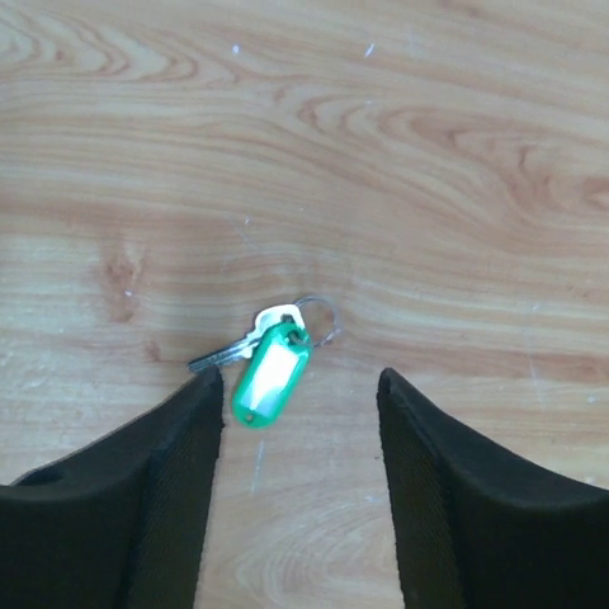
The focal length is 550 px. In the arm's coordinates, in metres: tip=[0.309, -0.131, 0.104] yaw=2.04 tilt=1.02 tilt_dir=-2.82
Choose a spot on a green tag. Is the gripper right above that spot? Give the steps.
Green tag: at (283, 349)
Spot straight below the gripper: (256, 378)
Offset right in the image ≈ 0.009 m
Offset up in the image ≈ 0.012 m
Image right, in the arm's axes = (cos(yaw), sin(yaw)) = (cos(2.04), sin(2.04)) = (-0.452, 0.892)
Image up, in the arm's axes = (-sin(yaw), cos(yaw)) = (-0.892, -0.452)
Move = offset right × image right + offset up × image up = 0.009 × (-0.452, 0.892) + 0.012 × (-0.892, -0.452) = (-0.015, 0.003) m
Target = tip + move = (0.309, -0.131) + (-0.015, 0.003) = (0.294, -0.128) m
Distance to move = √((-0.015)² + 0.003²) = 0.015 m
Lined up (within 0.02 m)? 0.015 < 0.02, so yes
